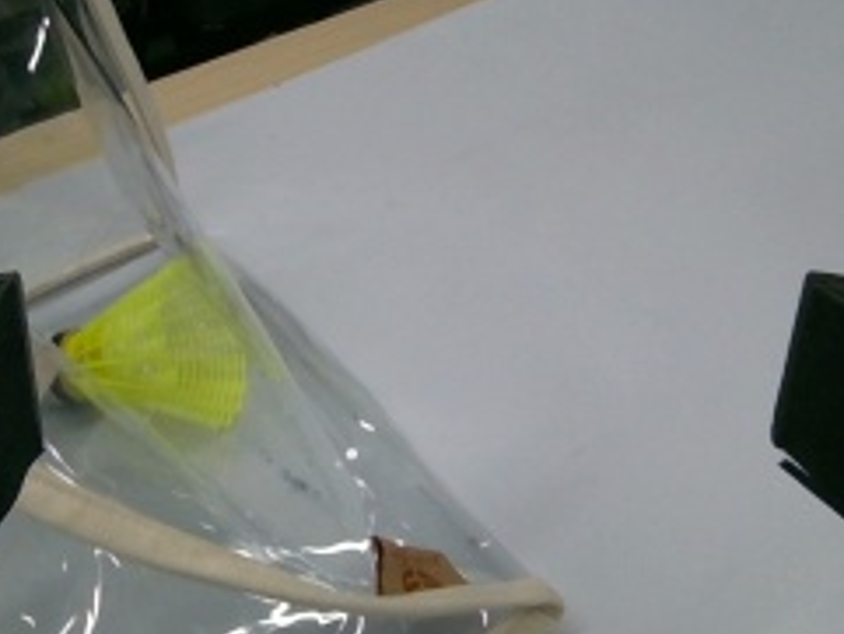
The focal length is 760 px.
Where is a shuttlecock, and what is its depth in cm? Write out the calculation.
Position in the image: (162, 352)
Endpoints: (116, 303), (209, 431)
Size in the image = sqrt((209 - 116)^2 + (431 - 303)^2) = 158 px
Physical size ≈ 5.7 cm
Depth = focal length * physical size / size in the image = 760 * 5.7 / 158 = 27.4 cm
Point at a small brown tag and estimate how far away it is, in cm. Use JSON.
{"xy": [407, 569], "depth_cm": 21.0}
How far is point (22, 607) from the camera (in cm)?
23.5
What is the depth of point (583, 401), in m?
0.286
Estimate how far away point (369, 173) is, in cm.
39.9
